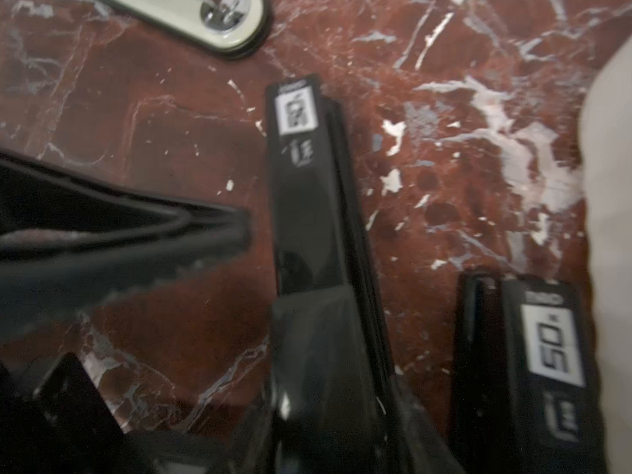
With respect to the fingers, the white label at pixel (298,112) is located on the left.
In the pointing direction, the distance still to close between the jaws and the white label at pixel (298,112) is 56 millimeters.
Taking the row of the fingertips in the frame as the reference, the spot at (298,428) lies below it.
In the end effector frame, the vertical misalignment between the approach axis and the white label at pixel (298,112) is 72 millimeters up.
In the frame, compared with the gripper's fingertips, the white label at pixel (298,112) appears higher.
